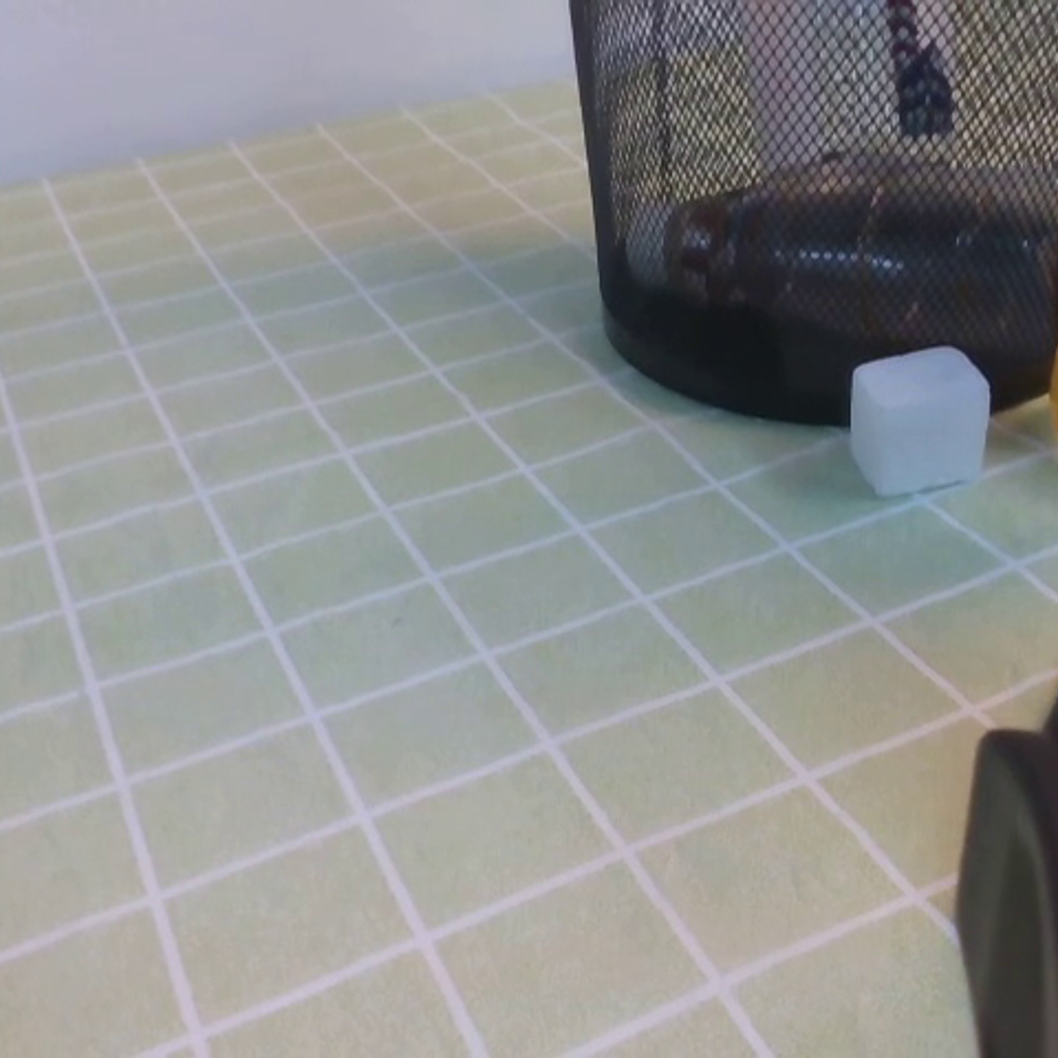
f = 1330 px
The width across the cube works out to 3.9 cm.
